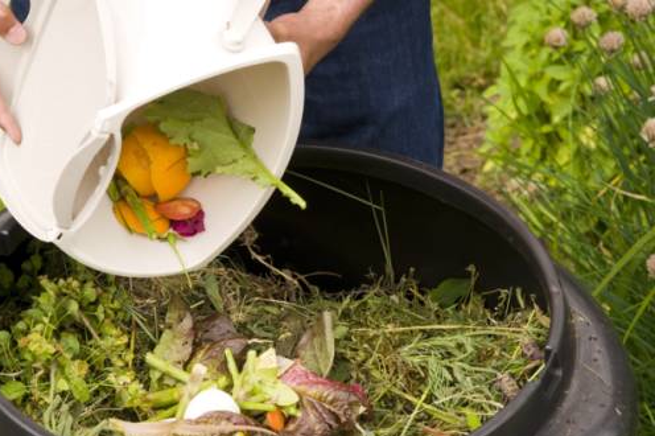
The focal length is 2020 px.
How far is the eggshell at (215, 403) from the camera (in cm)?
159.5
